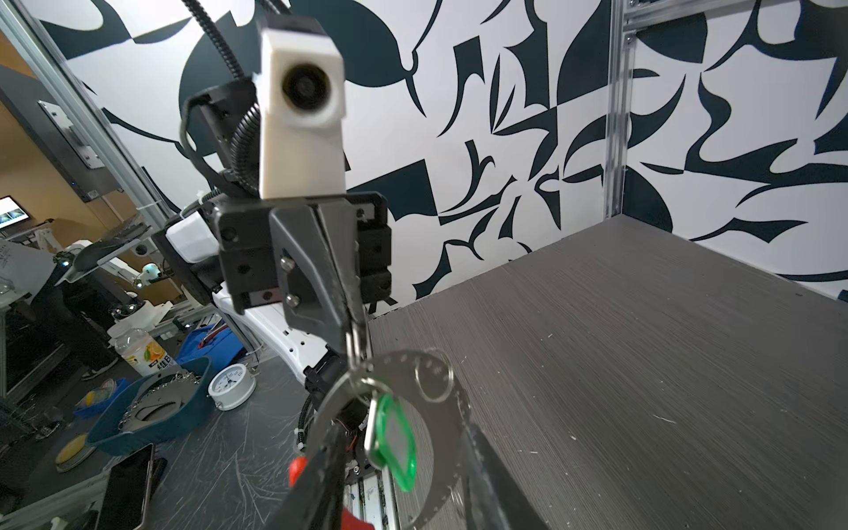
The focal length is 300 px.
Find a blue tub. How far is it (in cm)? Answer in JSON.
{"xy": [137, 441], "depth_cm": 60.5}
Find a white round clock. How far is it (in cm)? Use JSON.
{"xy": [232, 385], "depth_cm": 64.2}
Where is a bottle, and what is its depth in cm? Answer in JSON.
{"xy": [142, 351], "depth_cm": 70.9}
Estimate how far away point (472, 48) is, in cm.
59.9
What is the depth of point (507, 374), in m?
0.511
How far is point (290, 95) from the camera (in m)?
0.135
